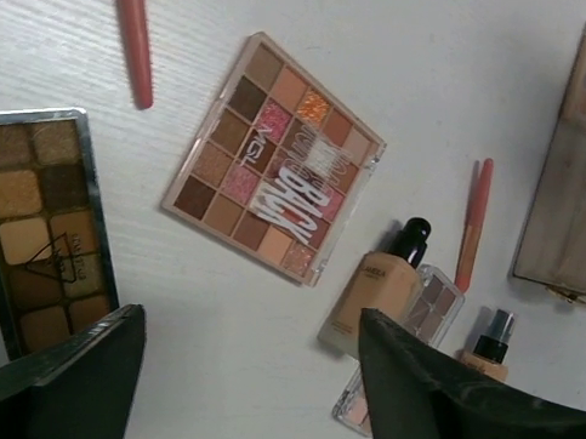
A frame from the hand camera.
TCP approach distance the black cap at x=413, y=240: 0.125 meters
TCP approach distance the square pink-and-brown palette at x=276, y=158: 0.127 meters
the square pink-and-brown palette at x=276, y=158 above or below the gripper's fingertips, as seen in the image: above
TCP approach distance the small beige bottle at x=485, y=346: 0.109 meters
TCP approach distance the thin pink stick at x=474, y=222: 0.172 meters
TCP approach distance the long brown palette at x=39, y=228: 0.061 meters
